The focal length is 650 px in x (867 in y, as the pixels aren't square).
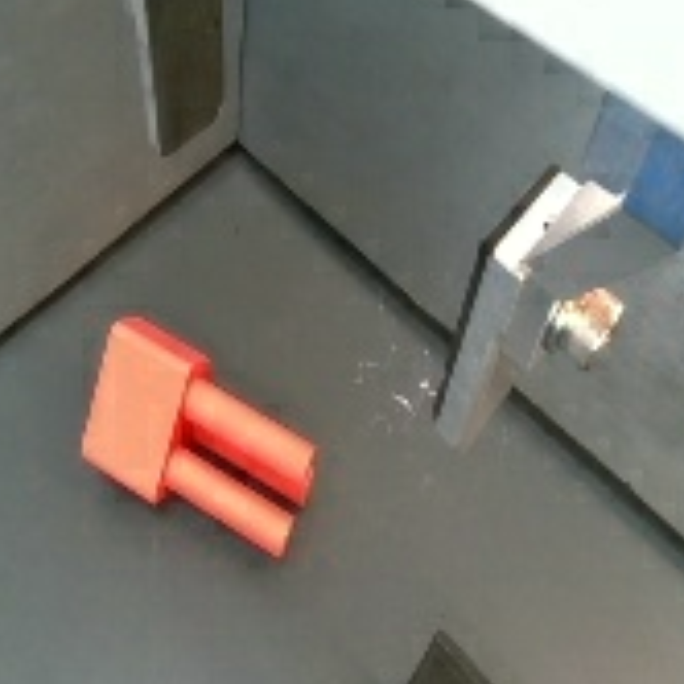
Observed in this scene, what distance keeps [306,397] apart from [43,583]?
14.7 centimetres

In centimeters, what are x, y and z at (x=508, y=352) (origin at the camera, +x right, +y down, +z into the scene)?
(3.1, 0.2, 12.5)

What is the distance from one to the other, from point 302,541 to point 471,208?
163mm

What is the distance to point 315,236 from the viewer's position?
0.402m

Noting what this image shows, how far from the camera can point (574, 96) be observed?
342 millimetres

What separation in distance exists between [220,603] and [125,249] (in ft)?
0.594

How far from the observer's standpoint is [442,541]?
0.312 metres

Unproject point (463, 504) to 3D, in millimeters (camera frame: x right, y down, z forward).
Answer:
(59, 60, 322)

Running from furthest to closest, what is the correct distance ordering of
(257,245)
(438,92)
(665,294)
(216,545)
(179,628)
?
1. (257,245)
2. (438,92)
3. (665,294)
4. (216,545)
5. (179,628)

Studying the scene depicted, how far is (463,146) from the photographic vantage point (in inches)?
14.34

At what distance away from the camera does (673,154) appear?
0.304 ft

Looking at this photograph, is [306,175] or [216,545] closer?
[216,545]

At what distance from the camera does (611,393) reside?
0.330 metres

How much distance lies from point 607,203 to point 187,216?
1.089 feet

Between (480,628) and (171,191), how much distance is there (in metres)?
0.260

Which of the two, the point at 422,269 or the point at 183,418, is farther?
the point at 422,269

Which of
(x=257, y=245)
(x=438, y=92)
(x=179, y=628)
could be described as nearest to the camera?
(x=179, y=628)

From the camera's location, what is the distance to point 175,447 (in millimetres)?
289

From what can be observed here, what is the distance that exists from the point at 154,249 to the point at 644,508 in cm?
28.7

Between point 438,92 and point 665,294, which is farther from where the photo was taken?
point 438,92

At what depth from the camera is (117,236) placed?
37.6 cm

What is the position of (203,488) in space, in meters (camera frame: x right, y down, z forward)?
(-0.063, 0.050, 0.285)

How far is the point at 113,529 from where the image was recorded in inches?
11.66
